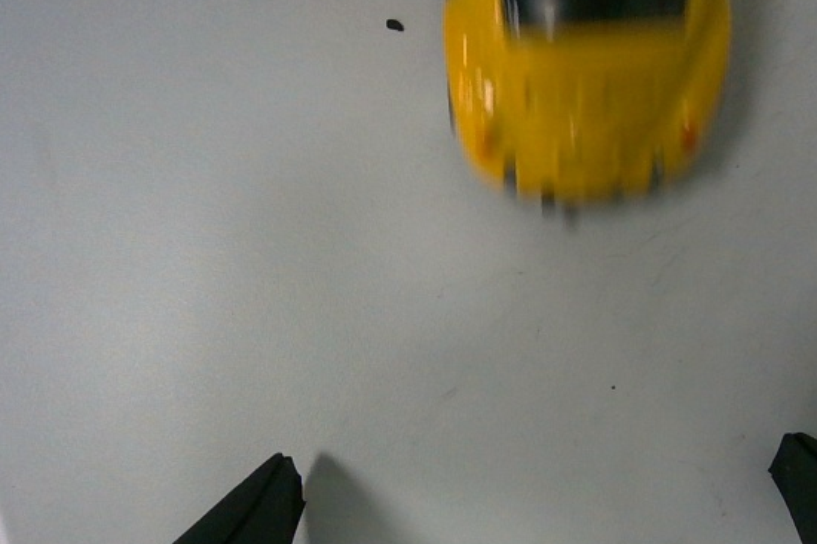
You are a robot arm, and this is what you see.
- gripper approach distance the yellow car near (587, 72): 1.8 cm
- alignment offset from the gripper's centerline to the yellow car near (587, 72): 1.0 cm to the right and 6.0 cm up
